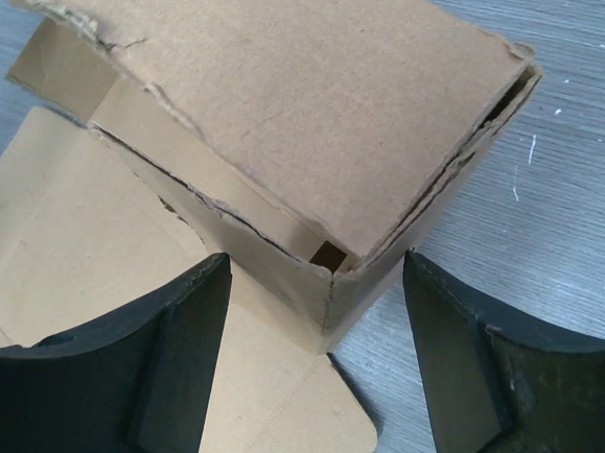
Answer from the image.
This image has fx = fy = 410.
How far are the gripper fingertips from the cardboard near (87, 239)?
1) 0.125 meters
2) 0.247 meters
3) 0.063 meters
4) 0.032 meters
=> 2) 0.247 meters
